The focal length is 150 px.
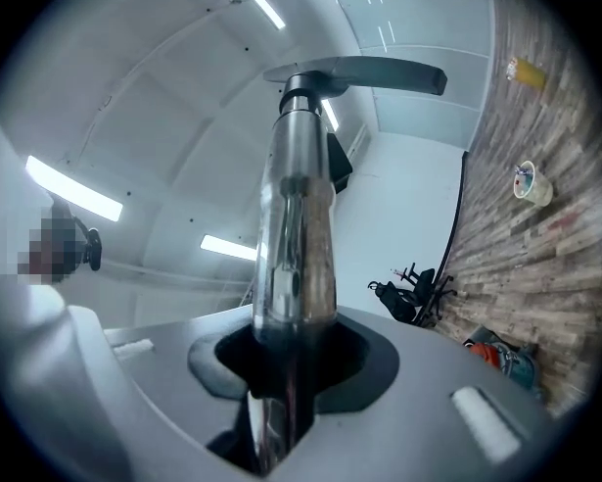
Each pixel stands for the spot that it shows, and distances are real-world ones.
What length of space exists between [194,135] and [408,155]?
427.9 centimetres

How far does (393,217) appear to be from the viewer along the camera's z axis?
274.2cm

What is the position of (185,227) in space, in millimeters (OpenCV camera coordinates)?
(-1895, -193, 2043)

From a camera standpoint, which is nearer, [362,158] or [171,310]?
[171,310]

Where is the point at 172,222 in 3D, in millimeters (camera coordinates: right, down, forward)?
(-1999, -254, 1851)

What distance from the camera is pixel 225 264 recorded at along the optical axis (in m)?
2.93

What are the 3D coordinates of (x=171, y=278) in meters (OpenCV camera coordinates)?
(-2.123, 0.659, 1.944)

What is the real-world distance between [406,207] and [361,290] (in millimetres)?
1941

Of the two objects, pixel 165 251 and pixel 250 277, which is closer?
pixel 165 251

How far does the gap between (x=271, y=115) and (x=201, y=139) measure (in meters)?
1.41

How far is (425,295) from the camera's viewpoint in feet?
5.52

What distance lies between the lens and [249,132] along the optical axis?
2143 millimetres

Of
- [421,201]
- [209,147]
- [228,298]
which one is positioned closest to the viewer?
[209,147]

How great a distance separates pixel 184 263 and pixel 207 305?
3.617ft

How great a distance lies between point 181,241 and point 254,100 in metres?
2.74

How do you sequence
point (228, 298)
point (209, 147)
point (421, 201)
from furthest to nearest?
1. point (228, 298)
2. point (421, 201)
3. point (209, 147)

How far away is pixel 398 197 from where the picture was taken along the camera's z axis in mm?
2742

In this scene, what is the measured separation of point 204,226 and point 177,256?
0.69 metres

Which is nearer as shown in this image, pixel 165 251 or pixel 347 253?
pixel 165 251

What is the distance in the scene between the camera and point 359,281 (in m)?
2.88

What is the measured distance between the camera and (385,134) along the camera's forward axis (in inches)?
118.66

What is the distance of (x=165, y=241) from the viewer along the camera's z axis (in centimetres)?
184.4

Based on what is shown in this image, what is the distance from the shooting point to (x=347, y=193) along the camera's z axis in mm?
3388
